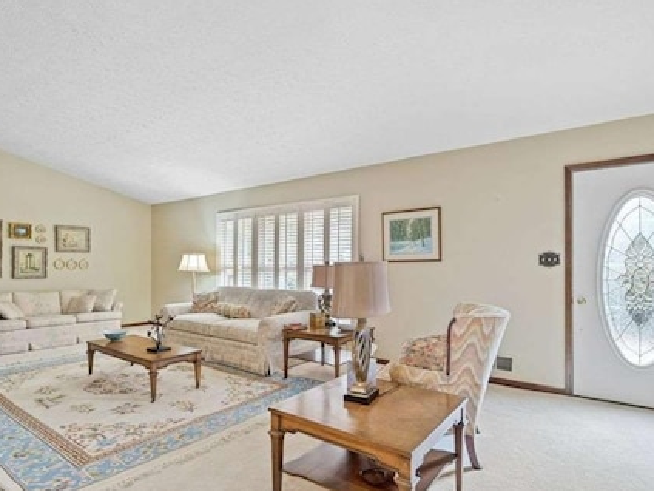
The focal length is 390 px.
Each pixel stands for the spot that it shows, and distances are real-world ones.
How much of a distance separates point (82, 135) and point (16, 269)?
9.15 ft

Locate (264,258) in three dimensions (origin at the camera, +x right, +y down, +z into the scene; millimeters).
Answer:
(-981, 227, 6126)

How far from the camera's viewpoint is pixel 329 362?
492cm

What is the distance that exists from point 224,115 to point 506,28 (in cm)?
274

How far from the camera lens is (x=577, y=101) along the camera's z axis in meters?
3.32

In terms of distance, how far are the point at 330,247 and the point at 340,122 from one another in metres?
1.77

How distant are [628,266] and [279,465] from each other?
3404 millimetres

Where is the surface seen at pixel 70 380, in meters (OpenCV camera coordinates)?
(-2.66, 1.41, 3.95)

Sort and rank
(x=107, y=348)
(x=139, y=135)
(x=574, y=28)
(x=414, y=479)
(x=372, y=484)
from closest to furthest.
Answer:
(x=414, y=479) → (x=372, y=484) → (x=574, y=28) → (x=107, y=348) → (x=139, y=135)

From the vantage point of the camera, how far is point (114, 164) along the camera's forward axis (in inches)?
241

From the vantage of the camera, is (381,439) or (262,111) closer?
(381,439)

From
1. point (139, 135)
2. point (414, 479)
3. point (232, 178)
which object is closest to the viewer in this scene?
point (414, 479)

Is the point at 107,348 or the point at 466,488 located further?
the point at 107,348

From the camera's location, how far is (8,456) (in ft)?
7.85

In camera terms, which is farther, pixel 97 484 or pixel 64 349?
pixel 64 349

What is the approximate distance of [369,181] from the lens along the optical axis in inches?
200

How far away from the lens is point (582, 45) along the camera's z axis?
269 cm

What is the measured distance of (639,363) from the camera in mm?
3331

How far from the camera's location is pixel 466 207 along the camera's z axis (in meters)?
4.30

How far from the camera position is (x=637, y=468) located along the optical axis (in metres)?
2.30

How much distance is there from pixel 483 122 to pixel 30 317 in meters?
6.56

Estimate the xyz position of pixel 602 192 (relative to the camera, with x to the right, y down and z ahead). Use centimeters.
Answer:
(247, -46, 360)

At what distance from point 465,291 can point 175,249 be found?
18.3 feet
